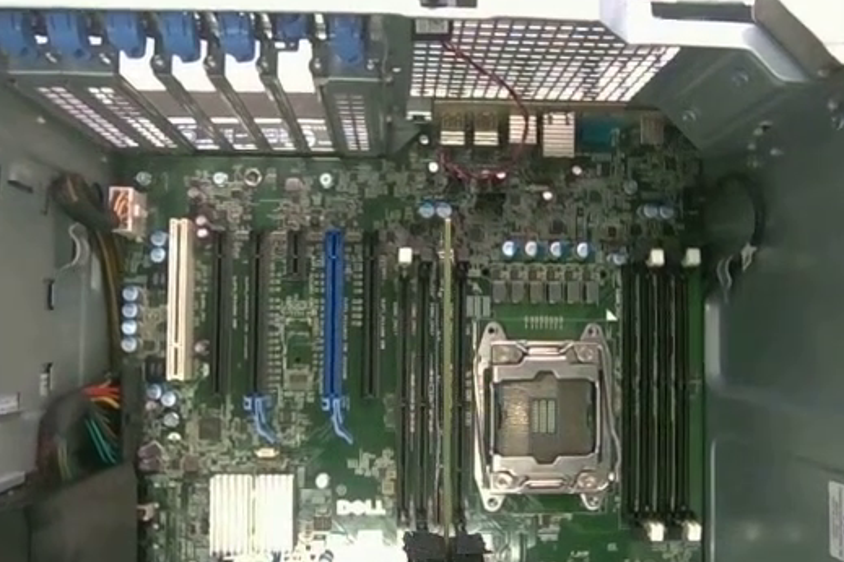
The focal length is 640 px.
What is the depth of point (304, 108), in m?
0.283
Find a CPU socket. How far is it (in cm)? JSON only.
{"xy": [543, 406], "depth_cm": 35.3}
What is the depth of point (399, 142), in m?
0.356
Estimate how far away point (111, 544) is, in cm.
29.4
